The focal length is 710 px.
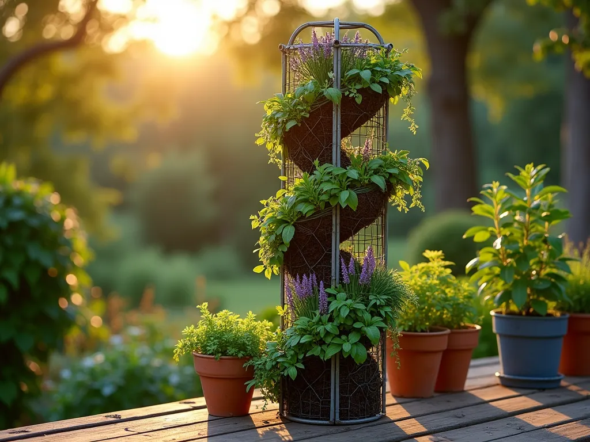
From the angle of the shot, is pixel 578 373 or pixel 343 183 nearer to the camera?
pixel 343 183

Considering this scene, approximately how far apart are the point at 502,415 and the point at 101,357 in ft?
11.4

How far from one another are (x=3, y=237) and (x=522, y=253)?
3169 millimetres

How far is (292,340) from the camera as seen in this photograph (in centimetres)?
302

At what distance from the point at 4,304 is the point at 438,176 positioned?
23.9 ft

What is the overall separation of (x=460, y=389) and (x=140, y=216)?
23212mm

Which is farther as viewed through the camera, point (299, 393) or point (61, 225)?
point (61, 225)

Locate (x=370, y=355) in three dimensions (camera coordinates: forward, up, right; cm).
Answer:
(319, -61, 34)

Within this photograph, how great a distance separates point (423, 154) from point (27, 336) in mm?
26367

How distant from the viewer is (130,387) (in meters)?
5.30

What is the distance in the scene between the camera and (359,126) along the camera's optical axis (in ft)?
10.5

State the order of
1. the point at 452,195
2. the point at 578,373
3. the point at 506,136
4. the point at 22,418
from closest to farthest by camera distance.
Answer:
the point at 578,373, the point at 22,418, the point at 452,195, the point at 506,136

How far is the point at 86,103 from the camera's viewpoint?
12.7 m

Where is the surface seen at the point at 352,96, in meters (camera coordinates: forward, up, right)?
(3.09, 0.55, 0.25)

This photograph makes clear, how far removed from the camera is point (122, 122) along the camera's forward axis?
1302 centimetres

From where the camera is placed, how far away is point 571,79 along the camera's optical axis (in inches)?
390

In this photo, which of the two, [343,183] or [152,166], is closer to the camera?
[343,183]

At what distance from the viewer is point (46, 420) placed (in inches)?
221

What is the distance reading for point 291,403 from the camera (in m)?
3.21

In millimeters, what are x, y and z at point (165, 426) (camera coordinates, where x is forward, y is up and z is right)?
(3059, -890, -562)

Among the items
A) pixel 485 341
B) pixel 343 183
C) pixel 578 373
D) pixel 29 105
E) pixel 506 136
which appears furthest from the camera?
pixel 506 136

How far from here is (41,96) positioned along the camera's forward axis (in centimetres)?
1268

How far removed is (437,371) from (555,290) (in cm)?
81
